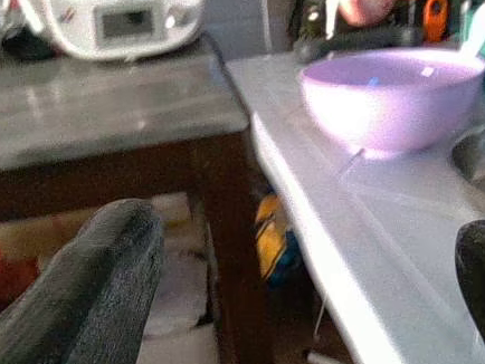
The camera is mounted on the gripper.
measured depth of the spot at (142, 289) (m)	0.089
deeper object, the spot at (215, 312) vs the bowl @ (394, 97)	spot at (215, 312)
lens-to-spot at (432, 296) distance (m)	0.202
dist the spot at (57, 20) to the bowl @ (394, 97) (m)	0.727
depth at the spot at (209, 91) (m)	0.612
the spot at (76, 360) distance from the spot at (126, 186) (m)	0.502
